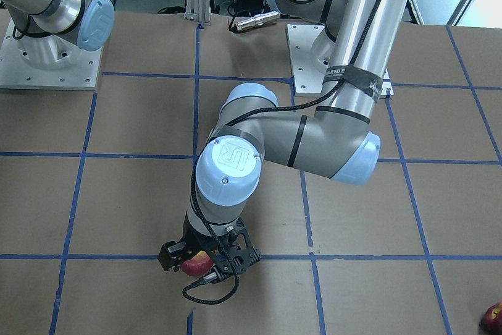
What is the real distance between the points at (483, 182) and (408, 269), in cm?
31.0
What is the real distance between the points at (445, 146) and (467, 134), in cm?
7.4
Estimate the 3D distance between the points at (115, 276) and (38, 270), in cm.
14.7
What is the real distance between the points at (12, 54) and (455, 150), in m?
1.112
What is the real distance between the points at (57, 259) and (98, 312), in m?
0.136
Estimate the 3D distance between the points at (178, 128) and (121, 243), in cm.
30.4
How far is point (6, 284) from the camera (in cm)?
80.7
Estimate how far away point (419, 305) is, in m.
0.827
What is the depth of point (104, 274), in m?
0.828
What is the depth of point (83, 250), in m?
0.852
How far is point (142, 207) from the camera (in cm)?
90.5
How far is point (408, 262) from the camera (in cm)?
86.7
